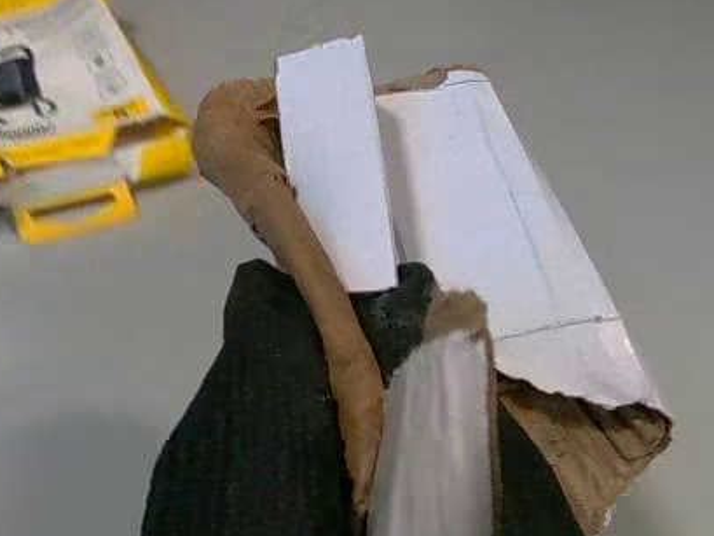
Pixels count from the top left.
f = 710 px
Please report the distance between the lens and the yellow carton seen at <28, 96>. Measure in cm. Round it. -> 30 centimetres.
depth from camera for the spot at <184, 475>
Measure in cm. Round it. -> 6 centimetres.
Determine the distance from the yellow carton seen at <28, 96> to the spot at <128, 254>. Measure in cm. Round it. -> 11 centimetres.
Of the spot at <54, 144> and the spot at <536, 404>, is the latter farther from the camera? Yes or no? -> No.
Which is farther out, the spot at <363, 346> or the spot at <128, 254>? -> The spot at <128, 254>.
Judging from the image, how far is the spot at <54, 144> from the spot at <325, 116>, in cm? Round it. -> 19 centimetres.
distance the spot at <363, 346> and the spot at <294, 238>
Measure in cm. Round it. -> 2 centimetres.
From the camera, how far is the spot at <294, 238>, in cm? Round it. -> 10 centimetres.
